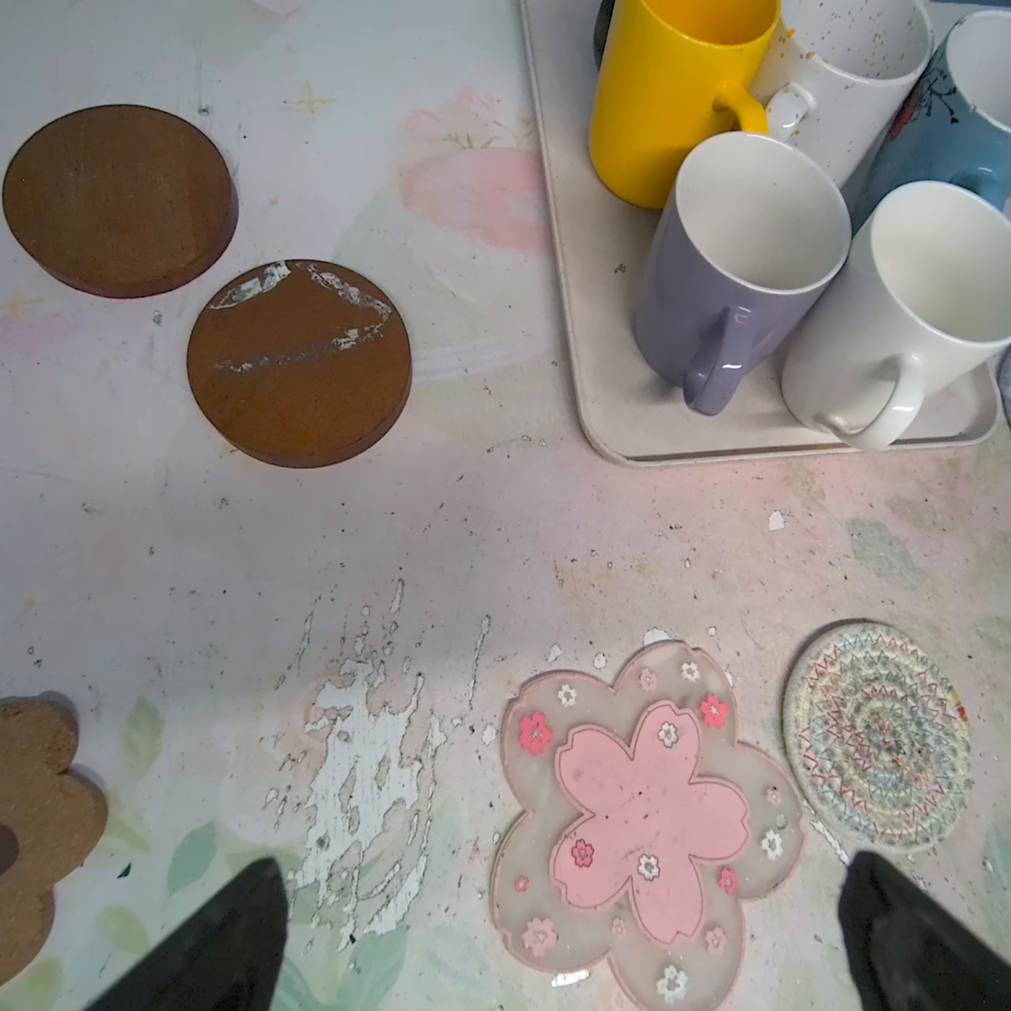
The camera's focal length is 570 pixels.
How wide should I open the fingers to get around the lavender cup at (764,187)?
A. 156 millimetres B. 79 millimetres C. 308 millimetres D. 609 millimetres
B
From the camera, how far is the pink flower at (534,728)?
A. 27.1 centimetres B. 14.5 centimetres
A
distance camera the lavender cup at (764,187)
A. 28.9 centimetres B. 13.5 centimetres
A
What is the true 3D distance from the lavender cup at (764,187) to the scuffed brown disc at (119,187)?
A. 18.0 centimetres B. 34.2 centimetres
B
